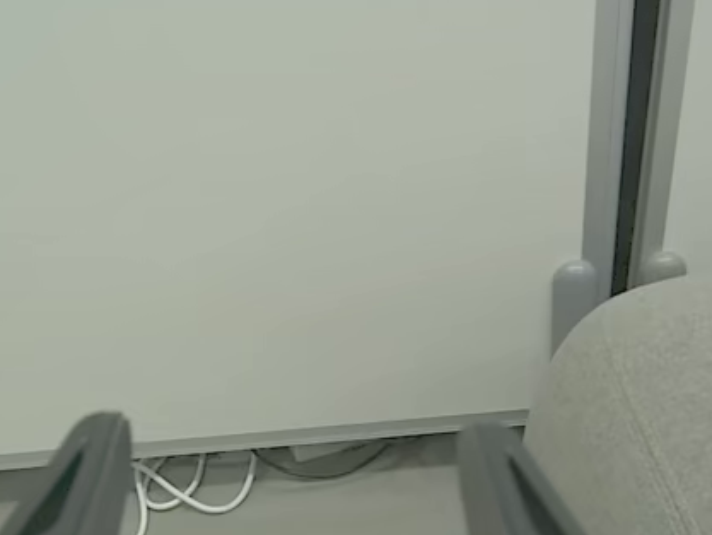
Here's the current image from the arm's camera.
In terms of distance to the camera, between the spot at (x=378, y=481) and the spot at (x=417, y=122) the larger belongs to the spot at (x=378, y=481).
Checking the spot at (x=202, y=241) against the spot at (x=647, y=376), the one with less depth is the spot at (x=647, y=376).
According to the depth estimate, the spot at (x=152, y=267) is 78 cm from the camera.
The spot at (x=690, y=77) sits 73 cm from the camera.
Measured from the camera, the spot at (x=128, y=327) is 80 cm away.
